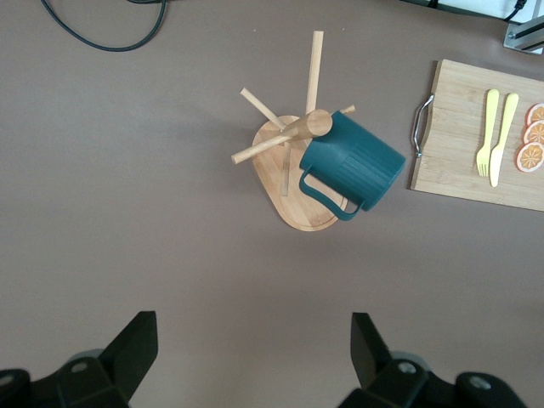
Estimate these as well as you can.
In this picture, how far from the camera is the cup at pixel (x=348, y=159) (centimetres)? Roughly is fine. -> 36 cm from the camera.
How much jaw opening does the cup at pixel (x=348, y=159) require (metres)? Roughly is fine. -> Around 0.10 m across.
